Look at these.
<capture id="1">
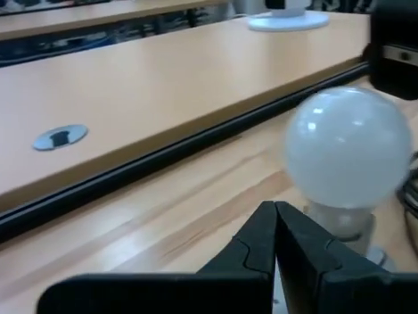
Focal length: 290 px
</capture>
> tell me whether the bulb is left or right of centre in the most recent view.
Right.
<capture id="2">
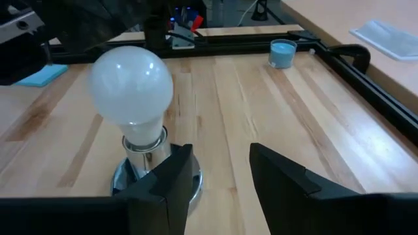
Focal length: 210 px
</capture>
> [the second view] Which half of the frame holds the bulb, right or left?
Left.
